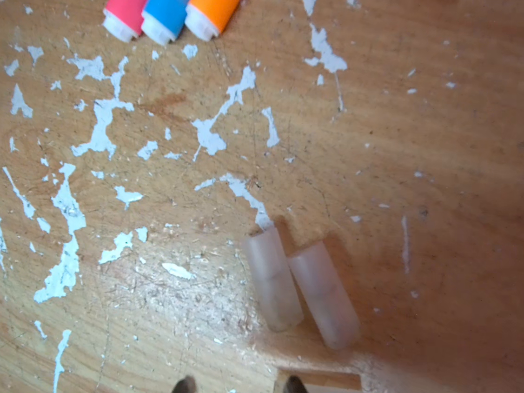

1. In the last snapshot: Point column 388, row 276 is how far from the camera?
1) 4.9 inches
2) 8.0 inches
1
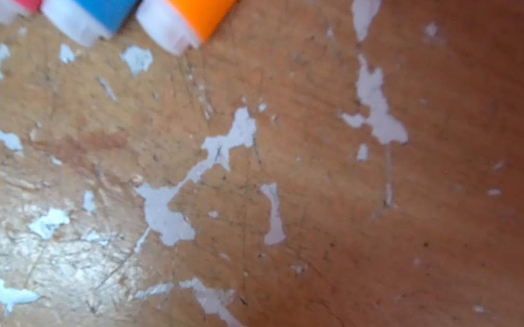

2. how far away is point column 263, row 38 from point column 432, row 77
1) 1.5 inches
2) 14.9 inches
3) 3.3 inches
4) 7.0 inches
1
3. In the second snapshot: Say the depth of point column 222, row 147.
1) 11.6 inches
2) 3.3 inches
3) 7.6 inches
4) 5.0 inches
2
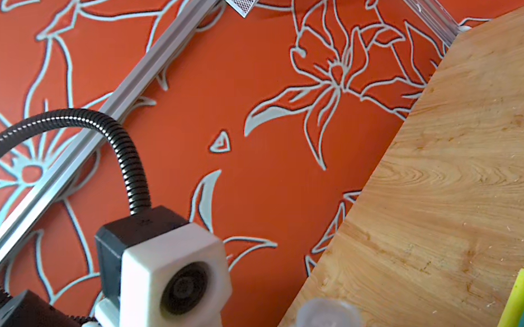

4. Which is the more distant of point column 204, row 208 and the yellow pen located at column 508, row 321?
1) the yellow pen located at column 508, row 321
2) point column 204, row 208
2
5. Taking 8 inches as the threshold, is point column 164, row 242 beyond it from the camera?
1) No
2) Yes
1
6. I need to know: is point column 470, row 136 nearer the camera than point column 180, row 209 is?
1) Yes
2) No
1
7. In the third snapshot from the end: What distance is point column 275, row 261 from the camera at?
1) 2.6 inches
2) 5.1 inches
2
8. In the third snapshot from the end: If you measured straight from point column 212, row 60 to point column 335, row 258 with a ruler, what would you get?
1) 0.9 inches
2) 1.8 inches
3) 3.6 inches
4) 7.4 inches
3
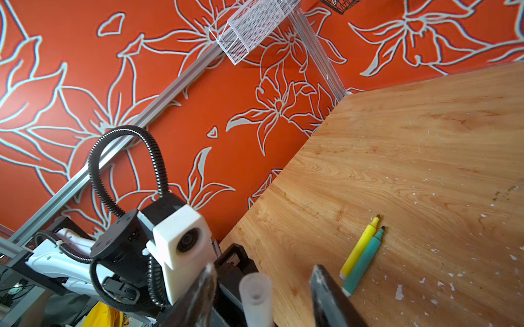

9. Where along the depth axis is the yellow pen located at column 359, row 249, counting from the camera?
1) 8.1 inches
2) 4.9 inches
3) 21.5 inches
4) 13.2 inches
4
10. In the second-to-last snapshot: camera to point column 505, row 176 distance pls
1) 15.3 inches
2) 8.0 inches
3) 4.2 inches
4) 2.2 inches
1
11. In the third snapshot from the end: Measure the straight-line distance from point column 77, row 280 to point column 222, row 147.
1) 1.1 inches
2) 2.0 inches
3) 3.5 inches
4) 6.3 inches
2
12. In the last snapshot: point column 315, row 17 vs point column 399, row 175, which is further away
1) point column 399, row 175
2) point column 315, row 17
2
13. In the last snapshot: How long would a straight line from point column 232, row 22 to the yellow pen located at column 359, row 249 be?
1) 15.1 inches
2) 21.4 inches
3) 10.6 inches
2
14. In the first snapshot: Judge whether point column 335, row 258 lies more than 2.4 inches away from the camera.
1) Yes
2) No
1
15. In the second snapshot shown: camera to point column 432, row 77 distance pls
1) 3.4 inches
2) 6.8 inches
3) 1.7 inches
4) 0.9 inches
1
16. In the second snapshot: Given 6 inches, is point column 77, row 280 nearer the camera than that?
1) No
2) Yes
2
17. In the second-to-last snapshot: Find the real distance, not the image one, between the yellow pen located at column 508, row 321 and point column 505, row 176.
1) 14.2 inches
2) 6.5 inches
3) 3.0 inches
2
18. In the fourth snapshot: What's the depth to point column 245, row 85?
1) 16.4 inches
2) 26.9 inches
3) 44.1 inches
2
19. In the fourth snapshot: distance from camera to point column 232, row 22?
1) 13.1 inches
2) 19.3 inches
2
